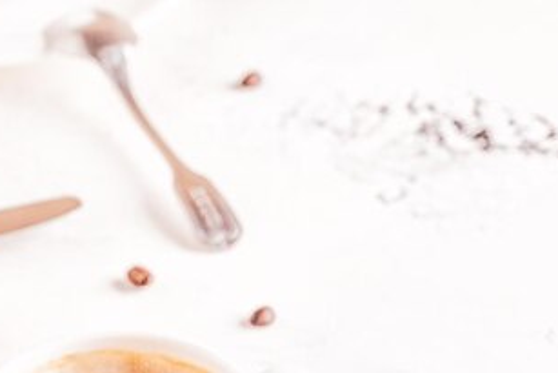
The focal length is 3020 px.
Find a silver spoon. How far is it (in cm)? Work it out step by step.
Location: (115, 66)
Edges: (80, 19), (231, 244)
Span in pixels = √((231 − 80)² + (244 − 19)²) = 271 px
Physical span ≈ 9.8 cm
Distance from the camera = focal length × physical span ÷ span in pixels = 3020 × 9.8 ÷ 271 = 109.2 cm
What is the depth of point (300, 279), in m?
0.99
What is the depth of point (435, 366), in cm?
94.2
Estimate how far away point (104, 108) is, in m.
1.10
